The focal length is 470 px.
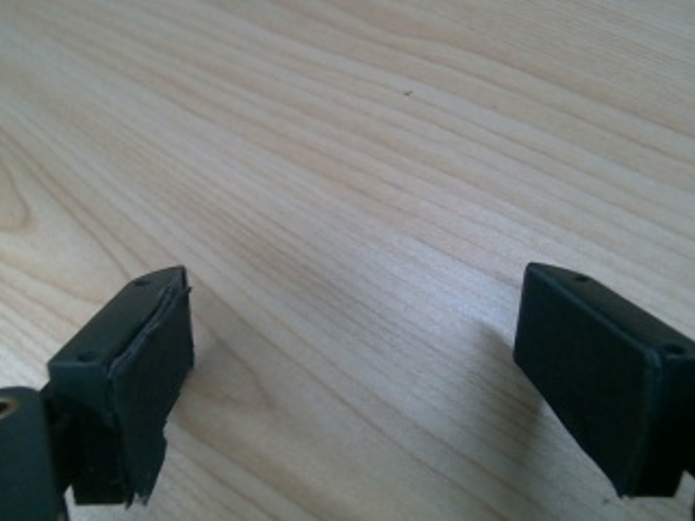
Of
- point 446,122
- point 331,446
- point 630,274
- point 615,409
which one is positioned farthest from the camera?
point 446,122

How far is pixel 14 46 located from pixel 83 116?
0.046 meters

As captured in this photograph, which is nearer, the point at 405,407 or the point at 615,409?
the point at 615,409

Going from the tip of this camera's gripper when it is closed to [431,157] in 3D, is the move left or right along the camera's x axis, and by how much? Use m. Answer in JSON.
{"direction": "right", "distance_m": 0.022}

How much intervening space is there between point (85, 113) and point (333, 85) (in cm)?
7.6

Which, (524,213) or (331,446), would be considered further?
(524,213)

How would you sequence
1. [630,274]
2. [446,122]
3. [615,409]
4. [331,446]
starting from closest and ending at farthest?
[615,409], [331,446], [630,274], [446,122]

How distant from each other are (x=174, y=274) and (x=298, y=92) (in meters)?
0.084

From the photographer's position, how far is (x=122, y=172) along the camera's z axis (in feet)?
0.417

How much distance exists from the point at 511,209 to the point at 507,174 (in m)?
0.012

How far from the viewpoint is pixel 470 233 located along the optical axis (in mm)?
123

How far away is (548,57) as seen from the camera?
0.158 meters

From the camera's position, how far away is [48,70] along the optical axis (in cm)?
14.5

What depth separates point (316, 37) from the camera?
0.158m

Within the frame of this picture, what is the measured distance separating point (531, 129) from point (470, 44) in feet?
0.132

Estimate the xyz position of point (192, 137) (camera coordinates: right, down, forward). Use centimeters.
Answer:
(-4.5, -3.6, 13.5)

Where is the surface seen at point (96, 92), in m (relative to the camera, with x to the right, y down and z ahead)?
(-0.078, -0.053, 0.142)

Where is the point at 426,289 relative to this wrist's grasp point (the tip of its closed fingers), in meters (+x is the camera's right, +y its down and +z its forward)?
(0.018, 0.001, 0.002)

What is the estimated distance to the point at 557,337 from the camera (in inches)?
3.16

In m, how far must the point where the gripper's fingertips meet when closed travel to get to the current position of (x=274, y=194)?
0.035

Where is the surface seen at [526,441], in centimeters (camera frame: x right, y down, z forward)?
(3.7, 3.7, 9.9)

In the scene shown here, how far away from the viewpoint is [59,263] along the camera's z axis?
0.368ft

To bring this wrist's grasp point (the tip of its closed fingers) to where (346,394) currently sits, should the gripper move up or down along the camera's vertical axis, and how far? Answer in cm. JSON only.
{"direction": "down", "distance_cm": 2.2}

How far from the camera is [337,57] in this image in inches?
6.06

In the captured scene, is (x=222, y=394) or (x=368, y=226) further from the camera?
(x=368, y=226)

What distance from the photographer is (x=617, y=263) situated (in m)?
0.121

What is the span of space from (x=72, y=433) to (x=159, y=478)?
0.130 ft
